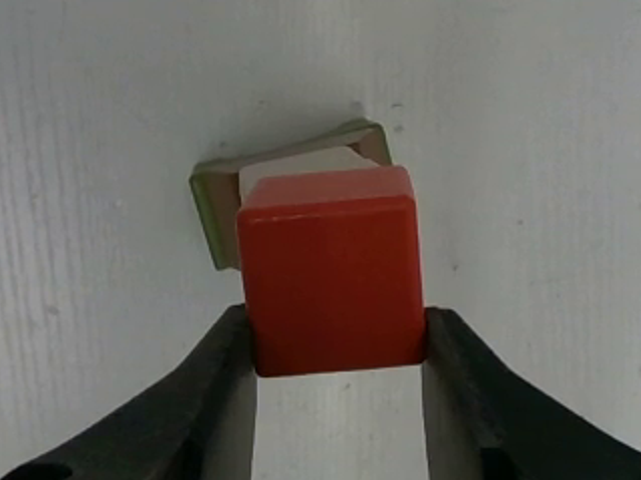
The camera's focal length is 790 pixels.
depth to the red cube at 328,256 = 5.4 in.
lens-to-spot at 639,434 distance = 11.7 in.
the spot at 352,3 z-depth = 10.0 in.
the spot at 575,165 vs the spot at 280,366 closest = The spot at 280,366.
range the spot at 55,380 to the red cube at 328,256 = 6.6 in.
